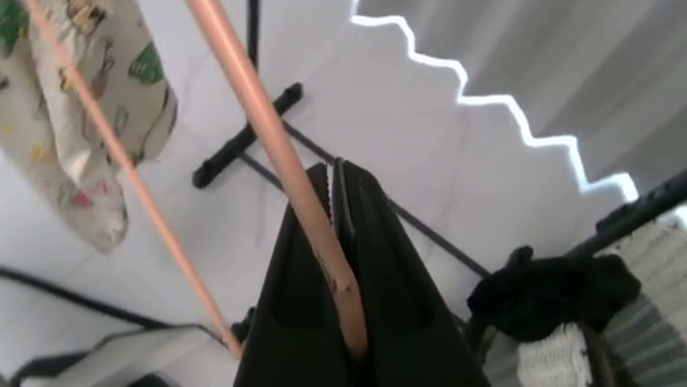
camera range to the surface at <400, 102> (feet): 4.6
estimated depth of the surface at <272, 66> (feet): 4.5
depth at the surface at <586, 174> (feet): 4.6
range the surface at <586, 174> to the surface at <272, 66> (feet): 3.0
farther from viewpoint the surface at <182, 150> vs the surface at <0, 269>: surface at <182, 150>
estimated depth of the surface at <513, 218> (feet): 4.3
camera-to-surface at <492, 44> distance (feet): 4.4
